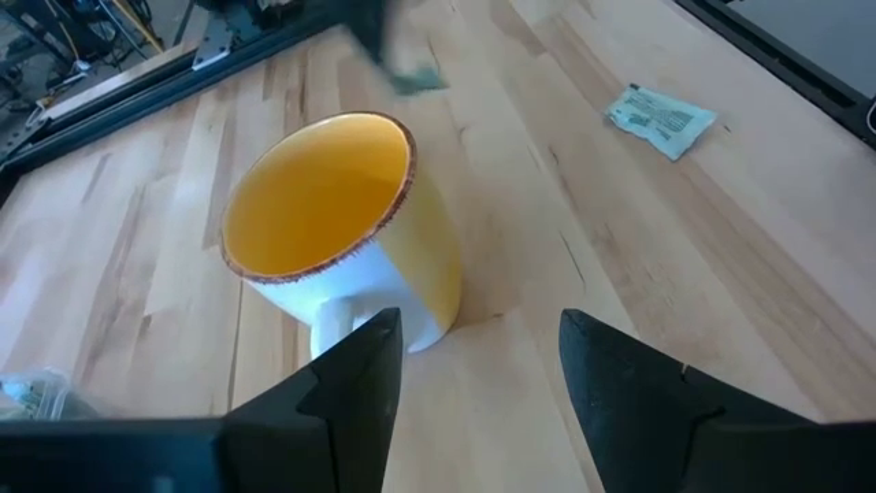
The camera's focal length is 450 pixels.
**Question:** Can you confirm the jaws are lined up with the cup to within 0.94 inches?
**Answer:** no

**Question:** Along the gripper's pointing direction, would the cup lie beyond a 2.8 inches advance?
**Answer:** yes

